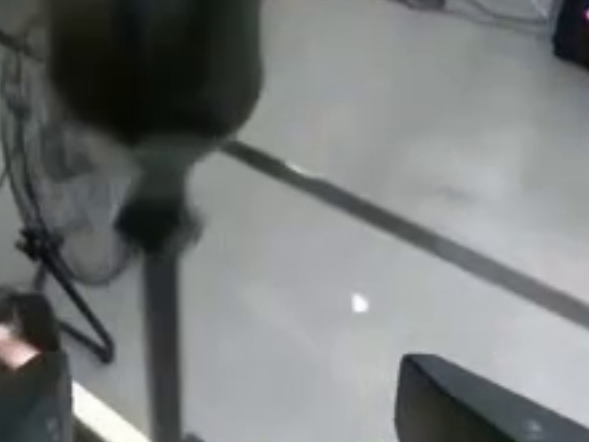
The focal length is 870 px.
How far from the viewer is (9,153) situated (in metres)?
1.644

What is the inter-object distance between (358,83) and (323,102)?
15.8 centimetres

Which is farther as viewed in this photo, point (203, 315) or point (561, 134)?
point (561, 134)

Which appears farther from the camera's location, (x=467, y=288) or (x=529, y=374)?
(x=467, y=288)

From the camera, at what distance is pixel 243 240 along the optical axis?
6.635 ft

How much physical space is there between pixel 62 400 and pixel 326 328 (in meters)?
1.730

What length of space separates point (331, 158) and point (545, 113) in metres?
0.660

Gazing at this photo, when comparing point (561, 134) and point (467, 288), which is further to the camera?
point (561, 134)

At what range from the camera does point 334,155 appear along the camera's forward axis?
2350 mm

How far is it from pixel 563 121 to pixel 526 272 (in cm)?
70.7

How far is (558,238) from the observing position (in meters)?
2.100

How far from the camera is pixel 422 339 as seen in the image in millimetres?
1798

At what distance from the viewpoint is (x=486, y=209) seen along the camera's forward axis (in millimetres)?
2185

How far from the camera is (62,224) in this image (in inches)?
67.15

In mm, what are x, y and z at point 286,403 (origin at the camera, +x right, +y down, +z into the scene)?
(-21, 343, 1638)

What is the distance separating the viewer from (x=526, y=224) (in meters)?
2.142

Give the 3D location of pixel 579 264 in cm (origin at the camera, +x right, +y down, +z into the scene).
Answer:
(61.9, 9.9, 202.9)

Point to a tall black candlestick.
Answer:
[153,158]
